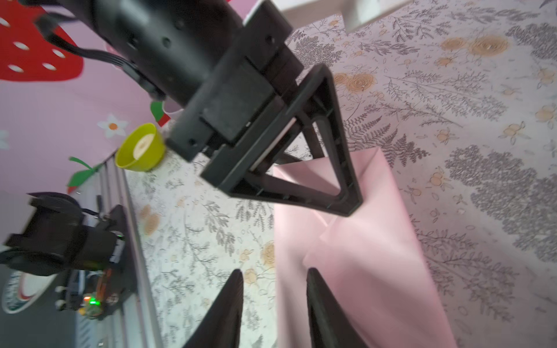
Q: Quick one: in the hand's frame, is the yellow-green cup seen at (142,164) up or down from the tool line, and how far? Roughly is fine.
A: For the arm to point straight at the yellow-green cup seen at (142,164), its up/down shift in the end effector's frame is 94 millimetres down.
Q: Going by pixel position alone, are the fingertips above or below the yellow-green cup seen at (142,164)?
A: In the image, the fingertips are below the yellow-green cup seen at (142,164).
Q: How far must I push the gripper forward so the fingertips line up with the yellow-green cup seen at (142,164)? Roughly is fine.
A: Along the tool axis, the yellow-green cup sits beyond the tool tip by 321 millimetres.
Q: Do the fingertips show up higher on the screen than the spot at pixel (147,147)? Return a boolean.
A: False.
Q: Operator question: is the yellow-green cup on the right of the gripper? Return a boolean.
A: false
